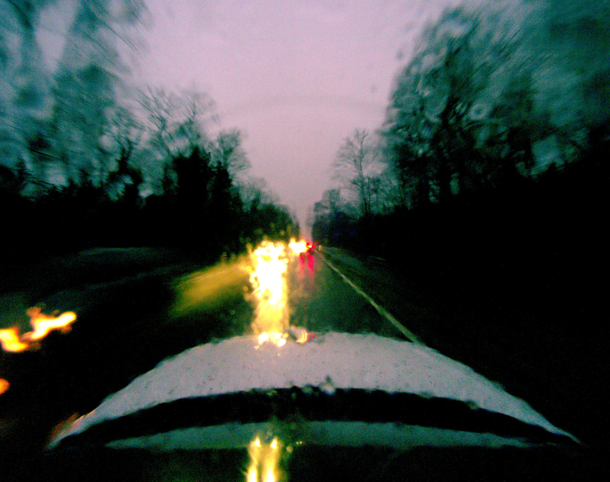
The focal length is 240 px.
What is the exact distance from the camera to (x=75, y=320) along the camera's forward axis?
3.38m

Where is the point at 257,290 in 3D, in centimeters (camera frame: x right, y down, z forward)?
(-157, 162, 792)

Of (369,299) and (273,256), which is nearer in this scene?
(369,299)

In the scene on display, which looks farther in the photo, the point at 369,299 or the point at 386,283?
the point at 386,283

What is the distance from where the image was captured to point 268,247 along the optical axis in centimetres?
2490

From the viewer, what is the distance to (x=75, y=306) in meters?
3.37

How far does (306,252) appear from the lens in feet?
94.4

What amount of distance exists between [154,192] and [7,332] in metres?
23.2

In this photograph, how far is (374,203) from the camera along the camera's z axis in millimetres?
37136

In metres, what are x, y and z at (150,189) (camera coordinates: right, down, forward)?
(-15.18, -4.94, 23.54)

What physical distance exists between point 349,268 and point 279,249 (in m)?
11.4

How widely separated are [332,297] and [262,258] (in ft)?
62.1

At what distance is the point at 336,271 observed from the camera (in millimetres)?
13090

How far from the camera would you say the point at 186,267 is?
5.92 meters

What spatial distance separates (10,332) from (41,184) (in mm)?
17830

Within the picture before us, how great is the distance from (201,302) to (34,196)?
16565 mm

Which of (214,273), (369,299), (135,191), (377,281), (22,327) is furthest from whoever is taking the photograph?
(135,191)

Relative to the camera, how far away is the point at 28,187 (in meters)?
13.8

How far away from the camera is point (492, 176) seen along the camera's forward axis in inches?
536

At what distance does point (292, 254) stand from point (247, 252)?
1487cm

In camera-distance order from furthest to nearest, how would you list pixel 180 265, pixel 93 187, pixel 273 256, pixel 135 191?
pixel 135 191
pixel 273 256
pixel 93 187
pixel 180 265

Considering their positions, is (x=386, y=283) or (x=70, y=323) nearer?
(x=70, y=323)

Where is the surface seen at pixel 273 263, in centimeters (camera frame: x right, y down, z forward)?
(-325, 231, 2489)
